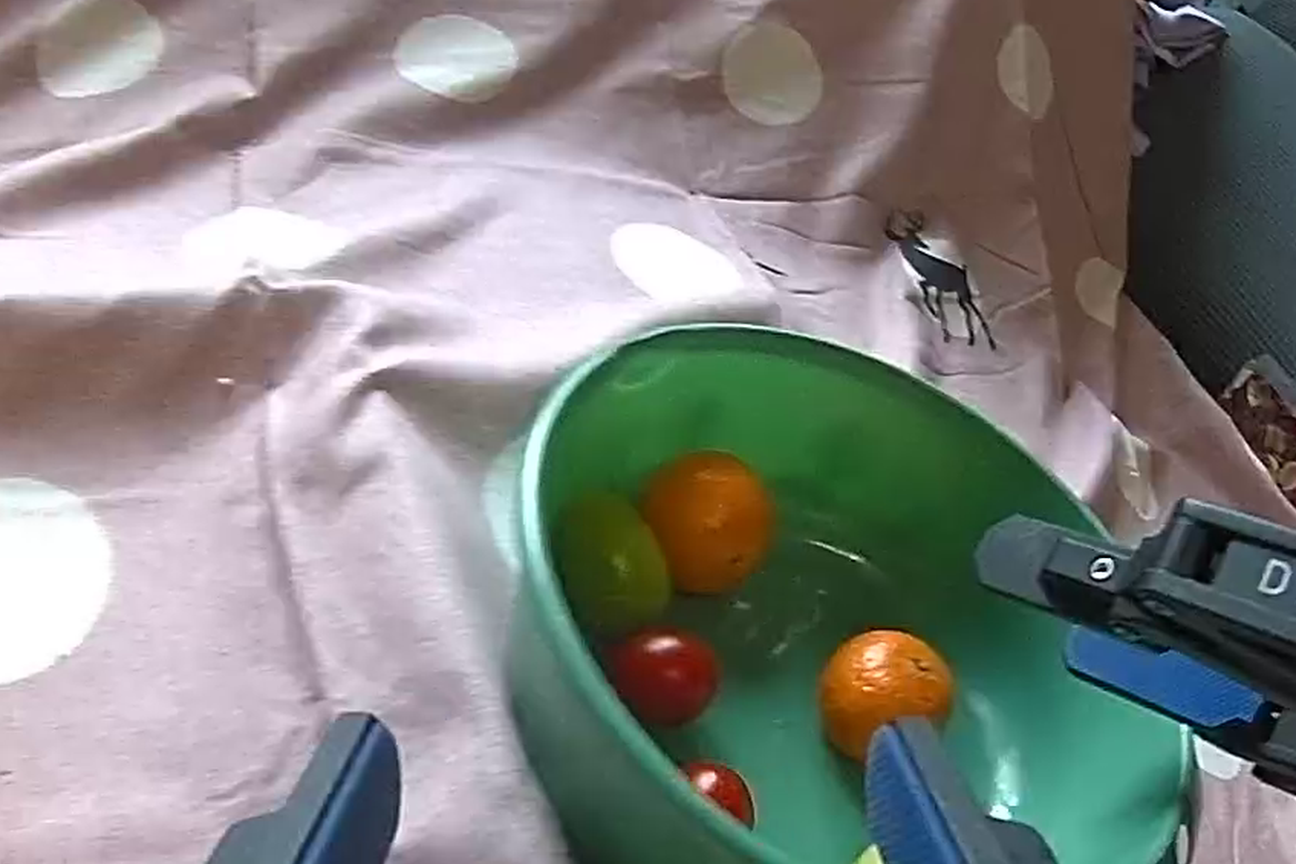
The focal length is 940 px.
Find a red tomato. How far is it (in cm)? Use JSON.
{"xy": [661, 673], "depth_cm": 26.6}
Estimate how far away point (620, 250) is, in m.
0.449
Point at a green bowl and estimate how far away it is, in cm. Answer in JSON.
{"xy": [883, 473], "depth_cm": 33.5}
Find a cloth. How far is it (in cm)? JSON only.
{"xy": [25, 231], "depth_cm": 29.8}
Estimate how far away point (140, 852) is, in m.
0.192
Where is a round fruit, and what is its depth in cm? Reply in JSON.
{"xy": [883, 673], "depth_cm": 27.2}
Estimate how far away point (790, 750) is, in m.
0.283
